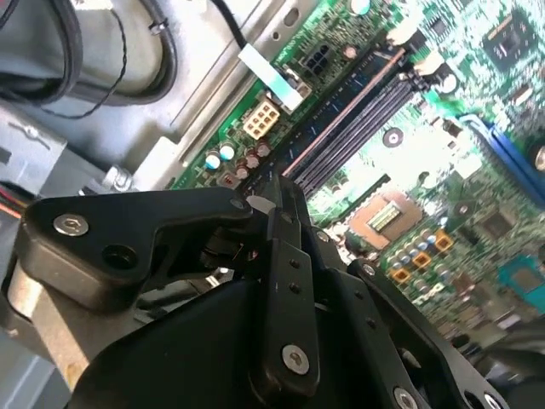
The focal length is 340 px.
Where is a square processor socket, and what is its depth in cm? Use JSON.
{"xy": [388, 213], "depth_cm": 21.9}
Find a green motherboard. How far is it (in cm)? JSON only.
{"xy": [434, 200], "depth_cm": 21.7}
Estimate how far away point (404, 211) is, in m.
0.219
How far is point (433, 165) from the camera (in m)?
0.205
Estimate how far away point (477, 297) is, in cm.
25.4
